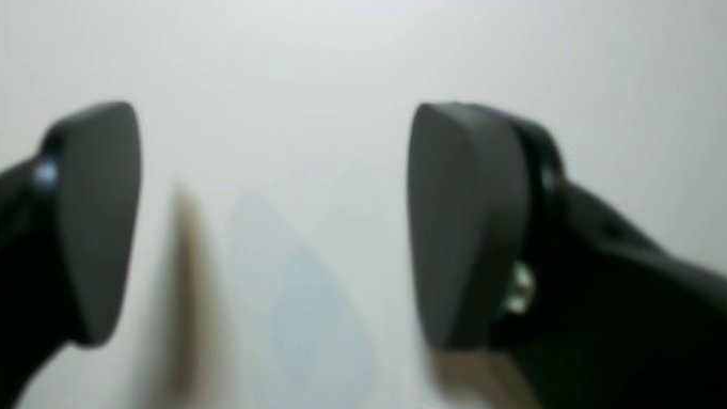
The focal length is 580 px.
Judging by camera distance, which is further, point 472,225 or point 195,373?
point 195,373

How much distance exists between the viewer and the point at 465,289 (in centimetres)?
8.3

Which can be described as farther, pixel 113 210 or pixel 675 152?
pixel 675 152

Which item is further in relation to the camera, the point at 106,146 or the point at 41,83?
the point at 41,83

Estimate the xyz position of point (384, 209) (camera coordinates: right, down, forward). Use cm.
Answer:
(0.4, 0.1, 12.8)

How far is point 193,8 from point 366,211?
61 mm

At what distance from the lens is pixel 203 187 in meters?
0.133

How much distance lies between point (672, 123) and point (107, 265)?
10.8 cm

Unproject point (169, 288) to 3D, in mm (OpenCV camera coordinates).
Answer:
(-47, 20, 136)

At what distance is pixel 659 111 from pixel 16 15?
14.7 centimetres

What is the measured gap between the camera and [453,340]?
0.290ft

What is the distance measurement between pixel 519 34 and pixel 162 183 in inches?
3.36

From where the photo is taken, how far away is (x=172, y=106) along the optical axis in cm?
13.1

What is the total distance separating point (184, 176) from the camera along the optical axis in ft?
0.436

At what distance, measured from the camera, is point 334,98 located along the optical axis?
127mm

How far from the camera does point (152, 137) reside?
0.133 metres

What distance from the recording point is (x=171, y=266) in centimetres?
13.6

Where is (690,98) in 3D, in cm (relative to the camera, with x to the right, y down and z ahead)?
(6.1, -2.0, 11.9)

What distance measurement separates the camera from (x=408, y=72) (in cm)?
12.5

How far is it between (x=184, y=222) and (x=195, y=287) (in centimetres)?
1.6
